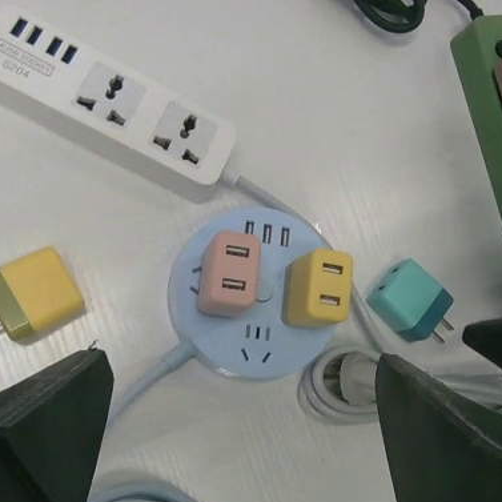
Question: After spinning the image a half circle, would the teal charger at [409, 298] lie right or left of centre? Format: JSON
Answer: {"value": "left"}

Question: Which is horizontally closer to the image's left edge, the round light-blue power hub or the teal charger? Format: JSON
Answer: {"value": "the round light-blue power hub"}

Question: If the round light-blue power hub stays put and the white power strip is nudged sideways toward it, is the white power strip nudged left or right? Format: JSON
Answer: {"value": "right"}

Question: If I pad the canvas so the white power strip ends up centred, which side needs the extra padding, right or left? Format: JSON
Answer: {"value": "left"}

